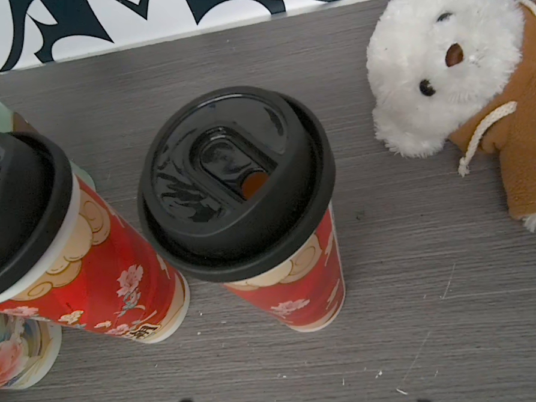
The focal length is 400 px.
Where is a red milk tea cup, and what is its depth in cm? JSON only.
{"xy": [5, 238], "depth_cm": 18.1}
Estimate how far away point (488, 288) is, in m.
0.29
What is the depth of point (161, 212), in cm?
16.4
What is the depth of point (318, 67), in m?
0.44
